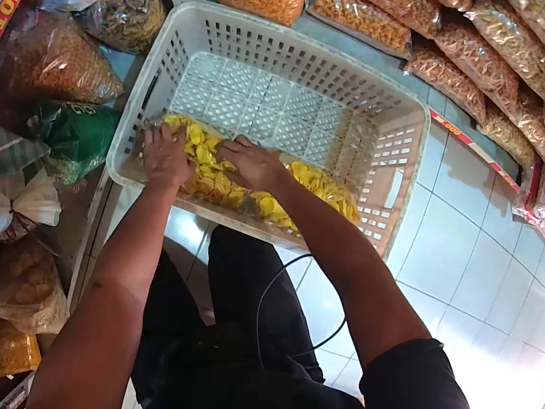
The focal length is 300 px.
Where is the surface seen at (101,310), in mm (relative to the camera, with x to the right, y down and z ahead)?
(-168, 107, 246)

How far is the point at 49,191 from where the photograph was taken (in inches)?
14.86

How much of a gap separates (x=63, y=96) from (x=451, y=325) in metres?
1.39

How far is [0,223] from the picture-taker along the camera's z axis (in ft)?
1.09

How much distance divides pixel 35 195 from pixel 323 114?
2.303 feet

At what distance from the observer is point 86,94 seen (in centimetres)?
48.8

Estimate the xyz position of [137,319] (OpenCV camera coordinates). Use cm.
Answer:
(-14.4, 12.7, 28.1)

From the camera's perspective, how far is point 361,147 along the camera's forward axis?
801 mm

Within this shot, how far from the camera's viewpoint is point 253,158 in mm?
547

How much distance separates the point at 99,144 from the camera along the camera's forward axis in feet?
1.49

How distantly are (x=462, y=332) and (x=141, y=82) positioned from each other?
1.34 meters

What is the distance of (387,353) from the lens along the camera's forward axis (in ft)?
0.87

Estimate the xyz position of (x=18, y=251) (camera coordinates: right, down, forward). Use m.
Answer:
(-0.549, 0.098, 0.464)

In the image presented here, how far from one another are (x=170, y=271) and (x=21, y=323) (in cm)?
40.2

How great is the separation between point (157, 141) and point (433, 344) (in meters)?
0.55

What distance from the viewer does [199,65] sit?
28.37 inches

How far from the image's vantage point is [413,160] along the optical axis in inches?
23.29

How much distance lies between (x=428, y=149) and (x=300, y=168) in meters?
0.51
